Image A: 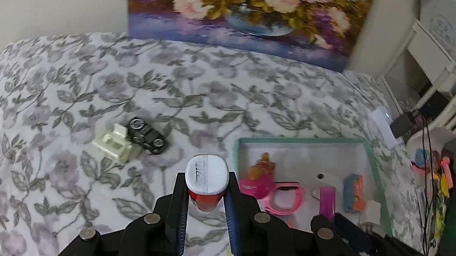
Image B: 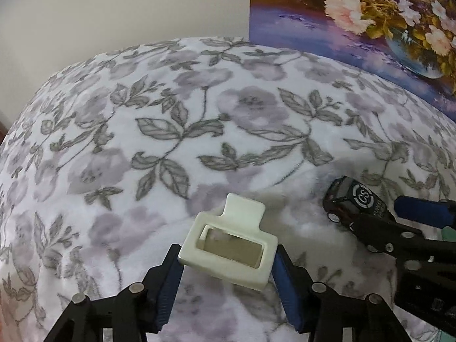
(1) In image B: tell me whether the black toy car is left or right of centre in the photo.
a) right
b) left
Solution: a) right
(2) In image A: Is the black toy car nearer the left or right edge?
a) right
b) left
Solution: b) left
